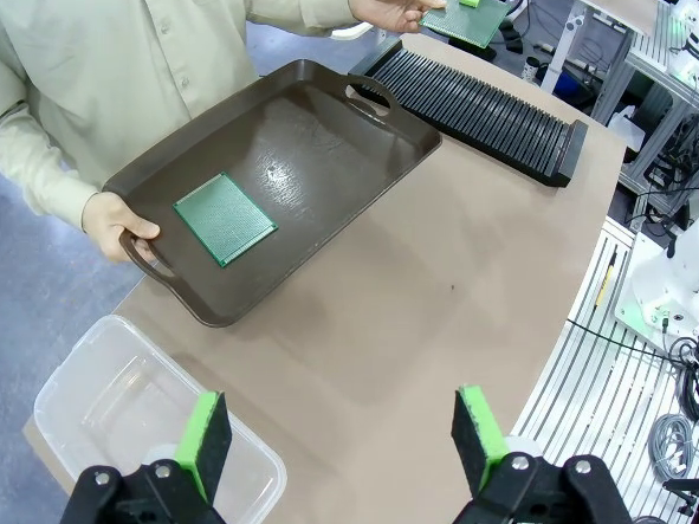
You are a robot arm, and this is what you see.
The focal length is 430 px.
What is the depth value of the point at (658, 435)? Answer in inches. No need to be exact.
25in
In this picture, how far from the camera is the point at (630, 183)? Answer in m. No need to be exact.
1.73m
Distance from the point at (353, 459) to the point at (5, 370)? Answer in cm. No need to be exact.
174cm
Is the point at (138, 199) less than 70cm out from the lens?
yes
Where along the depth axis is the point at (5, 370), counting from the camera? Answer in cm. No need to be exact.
138cm
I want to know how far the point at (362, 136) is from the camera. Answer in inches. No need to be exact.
24in
